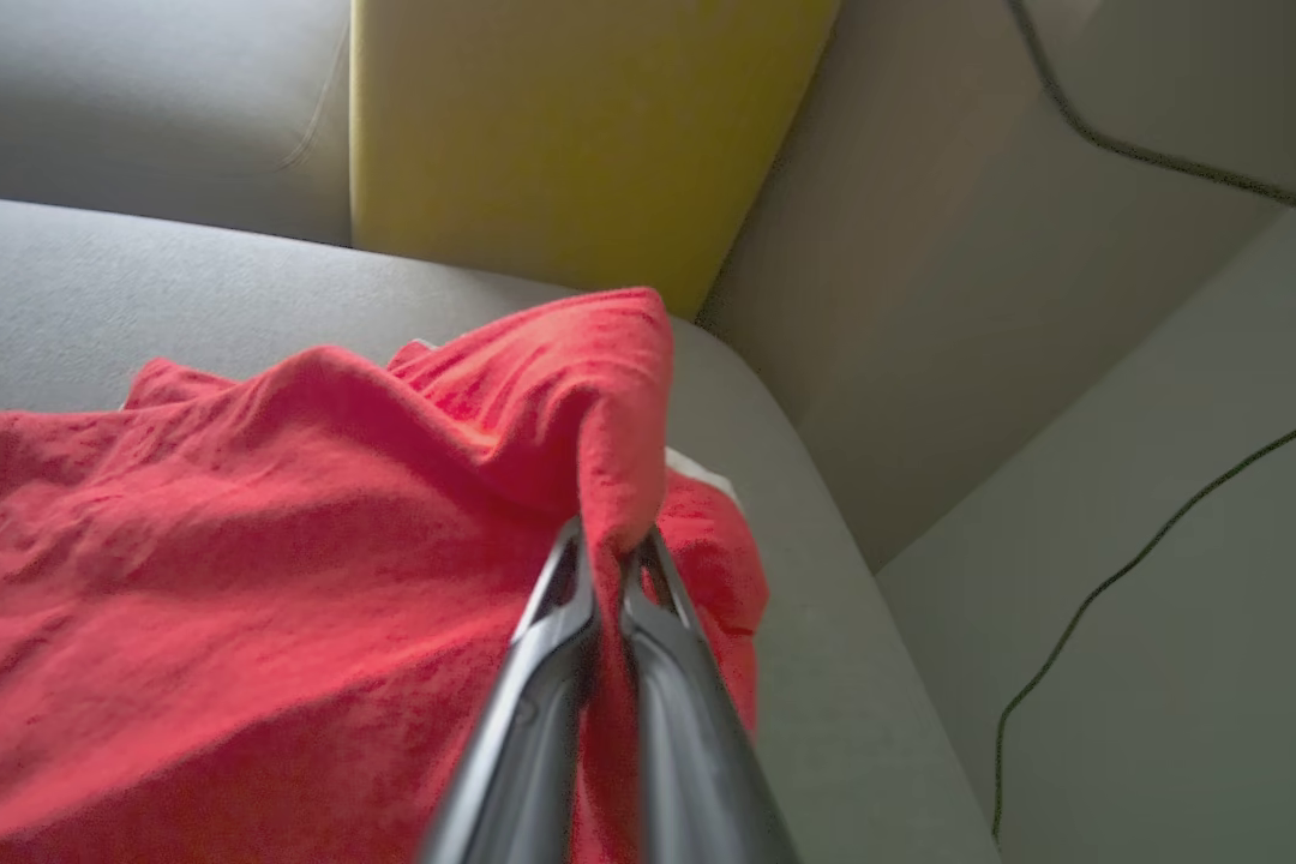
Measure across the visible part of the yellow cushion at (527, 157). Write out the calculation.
Physical size ≈ 29.8 cm
Endpoints: (351, 157), (772, 157)
Size in the image = 772 − 351 = 421 px
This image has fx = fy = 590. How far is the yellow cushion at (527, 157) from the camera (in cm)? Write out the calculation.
Depth = focal length × physical size / size in the image = 590 × 29.8 / 421 = 41.8 cm
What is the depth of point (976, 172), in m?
0.317
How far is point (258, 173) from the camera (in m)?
0.476
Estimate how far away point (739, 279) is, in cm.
51.9
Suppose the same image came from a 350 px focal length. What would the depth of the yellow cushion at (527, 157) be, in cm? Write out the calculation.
Depth = focal length × physical size / size in the image = 350 × 29.8 / 421 = 24.8 cm
